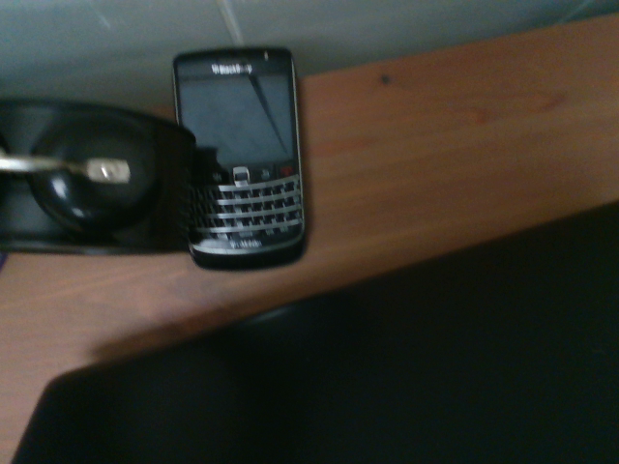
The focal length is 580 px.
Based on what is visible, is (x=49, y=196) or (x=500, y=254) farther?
(x=500, y=254)

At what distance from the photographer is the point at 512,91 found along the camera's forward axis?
1.011 feet

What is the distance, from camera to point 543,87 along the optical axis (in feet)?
1.012

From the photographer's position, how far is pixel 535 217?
0.311 meters

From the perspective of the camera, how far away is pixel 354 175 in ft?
1.007

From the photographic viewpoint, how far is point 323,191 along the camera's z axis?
0.307 metres

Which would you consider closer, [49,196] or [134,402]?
[49,196]

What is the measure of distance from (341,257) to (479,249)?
69 millimetres

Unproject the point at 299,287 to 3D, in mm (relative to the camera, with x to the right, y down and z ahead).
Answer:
(-6, 32, 308)

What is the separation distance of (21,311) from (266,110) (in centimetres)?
16.2

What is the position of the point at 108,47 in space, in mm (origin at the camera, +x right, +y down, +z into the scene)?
(-96, -85, 282)

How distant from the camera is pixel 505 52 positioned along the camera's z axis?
30.7 cm

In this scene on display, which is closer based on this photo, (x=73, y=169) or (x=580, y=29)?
(x=73, y=169)

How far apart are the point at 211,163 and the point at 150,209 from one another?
88 mm

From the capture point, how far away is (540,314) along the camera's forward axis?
25.1 cm

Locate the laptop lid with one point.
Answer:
[387,366]

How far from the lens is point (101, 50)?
28.3 cm

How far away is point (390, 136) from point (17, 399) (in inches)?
9.28
